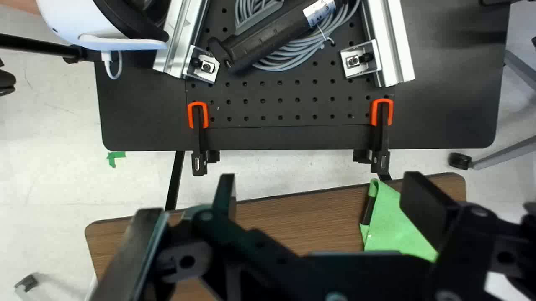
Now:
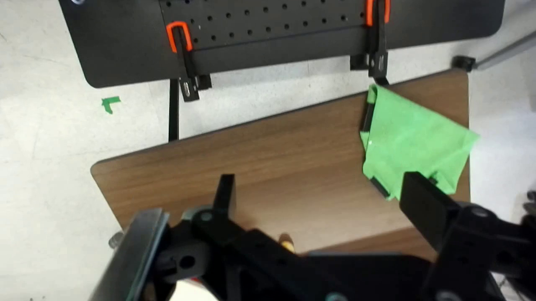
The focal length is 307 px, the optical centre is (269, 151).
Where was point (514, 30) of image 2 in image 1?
[507, 136]
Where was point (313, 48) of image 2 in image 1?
[320, 139]
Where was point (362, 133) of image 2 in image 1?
[361, 226]
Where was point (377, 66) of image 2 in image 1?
[379, 163]
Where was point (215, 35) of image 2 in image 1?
[231, 117]
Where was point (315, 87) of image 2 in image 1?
[317, 166]
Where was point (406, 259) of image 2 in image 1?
on the gripper
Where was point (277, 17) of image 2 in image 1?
[290, 108]
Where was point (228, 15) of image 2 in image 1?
[245, 101]
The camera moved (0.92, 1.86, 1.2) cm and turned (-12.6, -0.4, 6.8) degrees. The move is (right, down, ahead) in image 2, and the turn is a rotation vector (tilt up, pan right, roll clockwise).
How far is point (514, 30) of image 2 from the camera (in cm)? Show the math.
In image 1: (507, 136)
Lens distortion: small
Corrected for the turn = (507, 136) rotated by (12.6, 0.4, -6.8) degrees = (514, 36)
Disparity in y = 36 - 30 = 6 px, too small to triangulate
Estimated depth ≈ 102.5 cm
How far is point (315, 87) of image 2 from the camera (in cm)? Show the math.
In image 1: (317, 166)
Lens distortion: small
Corrected for the turn = (317, 166) rotated by (12.6, 0.4, -6.8) degrees = (317, 92)
Disparity in y = 92 - 87 = 5 px, too small to triangulate
Estimated depth ≈ 117.8 cm
